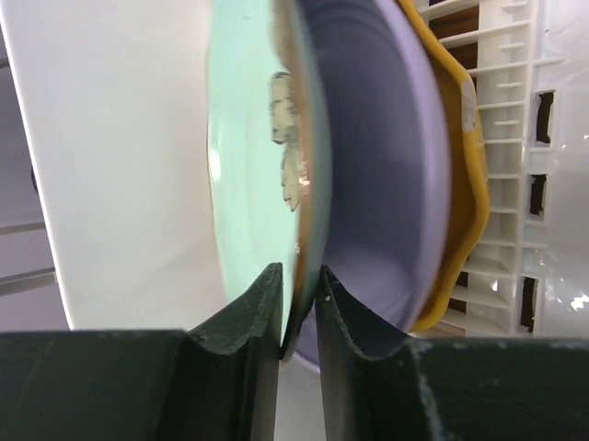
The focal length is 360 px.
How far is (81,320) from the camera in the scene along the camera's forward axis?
0.893ft

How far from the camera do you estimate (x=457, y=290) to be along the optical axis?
0.185m

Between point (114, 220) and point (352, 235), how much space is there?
0.204 meters

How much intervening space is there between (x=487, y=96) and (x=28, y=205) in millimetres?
752

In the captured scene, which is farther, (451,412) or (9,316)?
(9,316)

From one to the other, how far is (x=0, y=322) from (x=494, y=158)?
842 millimetres

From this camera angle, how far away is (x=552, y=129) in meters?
0.146

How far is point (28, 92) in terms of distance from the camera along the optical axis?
239 millimetres

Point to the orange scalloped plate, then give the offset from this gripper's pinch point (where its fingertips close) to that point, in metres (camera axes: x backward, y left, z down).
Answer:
[456,138], offset (0.009, -0.062, -0.052)

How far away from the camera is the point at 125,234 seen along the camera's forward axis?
0.946 ft

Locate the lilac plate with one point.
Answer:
[377, 166]

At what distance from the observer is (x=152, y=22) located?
10.81 inches

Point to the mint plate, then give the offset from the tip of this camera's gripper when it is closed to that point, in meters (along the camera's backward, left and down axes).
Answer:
(248, 166), offset (-0.075, 0.031, -0.055)

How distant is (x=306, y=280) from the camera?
0.114 m

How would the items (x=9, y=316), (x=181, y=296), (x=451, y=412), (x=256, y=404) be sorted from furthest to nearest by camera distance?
(x=9, y=316), (x=181, y=296), (x=256, y=404), (x=451, y=412)

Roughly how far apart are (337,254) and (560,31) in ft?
0.421

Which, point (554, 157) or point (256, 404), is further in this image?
point (554, 157)

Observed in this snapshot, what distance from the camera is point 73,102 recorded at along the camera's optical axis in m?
0.254

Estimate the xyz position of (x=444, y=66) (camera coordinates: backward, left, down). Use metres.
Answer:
(-0.137, -0.055, -0.061)

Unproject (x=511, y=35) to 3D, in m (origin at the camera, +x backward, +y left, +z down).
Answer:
(-0.149, -0.087, -0.080)
